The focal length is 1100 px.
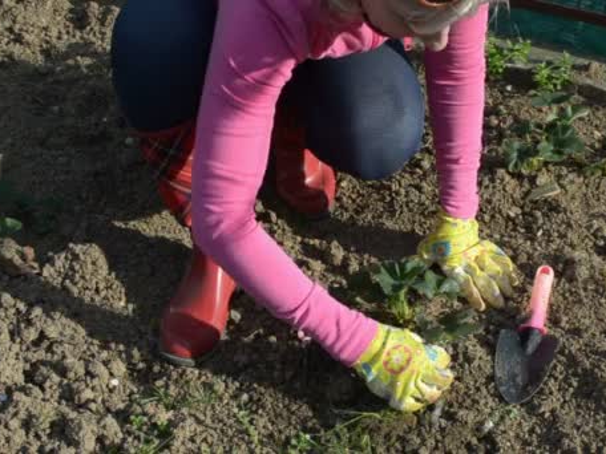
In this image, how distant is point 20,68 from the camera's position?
3.13 meters

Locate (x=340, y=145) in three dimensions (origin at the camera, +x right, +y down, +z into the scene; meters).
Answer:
(0.09, -0.19, 2.51)

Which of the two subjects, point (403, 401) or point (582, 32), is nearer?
point (403, 401)

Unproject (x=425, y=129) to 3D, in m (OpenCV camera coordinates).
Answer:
(0.33, -0.26, 2.94)

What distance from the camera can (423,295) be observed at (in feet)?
7.95

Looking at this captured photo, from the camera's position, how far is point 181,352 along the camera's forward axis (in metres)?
2.33

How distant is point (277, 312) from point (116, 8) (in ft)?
5.17

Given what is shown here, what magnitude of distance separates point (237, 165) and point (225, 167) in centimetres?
2

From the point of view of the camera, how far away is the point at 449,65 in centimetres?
230

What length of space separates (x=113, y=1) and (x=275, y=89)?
1.53 m

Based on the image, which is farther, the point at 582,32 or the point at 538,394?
the point at 582,32

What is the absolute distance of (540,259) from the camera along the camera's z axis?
2565mm

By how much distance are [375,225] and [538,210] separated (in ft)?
1.34

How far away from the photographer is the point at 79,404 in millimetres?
2261

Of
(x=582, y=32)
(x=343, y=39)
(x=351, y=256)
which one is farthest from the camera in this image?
(x=582, y=32)

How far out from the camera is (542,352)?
7.56 feet

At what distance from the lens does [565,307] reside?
2.44m

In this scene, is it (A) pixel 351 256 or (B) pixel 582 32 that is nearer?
(A) pixel 351 256

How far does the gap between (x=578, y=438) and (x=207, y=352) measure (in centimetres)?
79

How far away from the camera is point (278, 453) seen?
7.22 ft

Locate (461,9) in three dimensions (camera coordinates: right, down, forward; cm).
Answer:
(24, -33, 168)

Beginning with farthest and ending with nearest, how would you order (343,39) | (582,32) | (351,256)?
(582,32) > (351,256) > (343,39)

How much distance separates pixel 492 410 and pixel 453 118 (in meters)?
0.62
